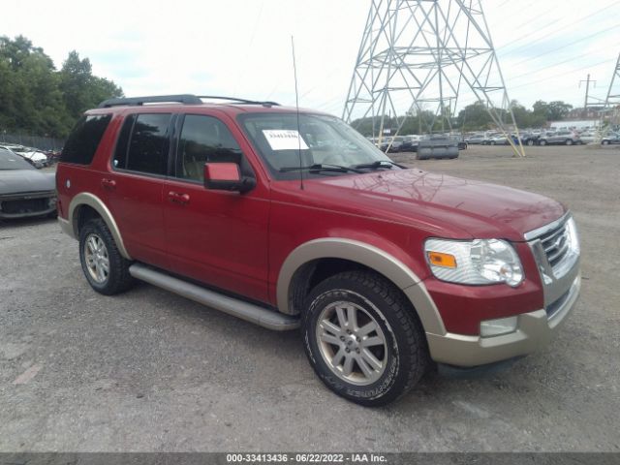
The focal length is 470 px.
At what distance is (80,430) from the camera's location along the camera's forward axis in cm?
273

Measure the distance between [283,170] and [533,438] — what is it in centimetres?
227

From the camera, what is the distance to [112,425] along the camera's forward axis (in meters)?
2.78

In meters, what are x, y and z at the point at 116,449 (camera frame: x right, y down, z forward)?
(-1.05, 1.18, 2.59)

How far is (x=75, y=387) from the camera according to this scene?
3193 millimetres

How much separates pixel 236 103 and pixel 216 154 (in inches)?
36.3

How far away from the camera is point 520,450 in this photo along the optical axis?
2.55 m

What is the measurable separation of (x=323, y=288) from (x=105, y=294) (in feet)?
9.27

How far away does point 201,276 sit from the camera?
12.6 feet

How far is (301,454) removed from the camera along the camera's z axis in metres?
2.54

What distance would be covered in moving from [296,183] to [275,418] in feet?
4.97

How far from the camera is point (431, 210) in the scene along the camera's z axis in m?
2.70

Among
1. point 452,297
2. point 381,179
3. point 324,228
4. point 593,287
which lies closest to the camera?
point 452,297

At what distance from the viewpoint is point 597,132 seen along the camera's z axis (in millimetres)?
40906

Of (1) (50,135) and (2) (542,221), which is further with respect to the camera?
(1) (50,135)

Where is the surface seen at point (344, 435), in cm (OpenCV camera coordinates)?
(20, 115, 270)

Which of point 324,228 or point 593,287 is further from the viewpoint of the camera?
point 593,287

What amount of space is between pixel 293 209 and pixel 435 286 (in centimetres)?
106

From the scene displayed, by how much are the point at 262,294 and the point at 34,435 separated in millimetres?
1582

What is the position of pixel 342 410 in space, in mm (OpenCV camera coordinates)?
(200, 1097, 2932)

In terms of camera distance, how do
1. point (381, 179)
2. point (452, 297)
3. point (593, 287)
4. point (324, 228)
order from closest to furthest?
point (452, 297) → point (324, 228) → point (381, 179) → point (593, 287)

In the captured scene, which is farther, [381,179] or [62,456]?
[381,179]

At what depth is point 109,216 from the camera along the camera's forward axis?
458cm
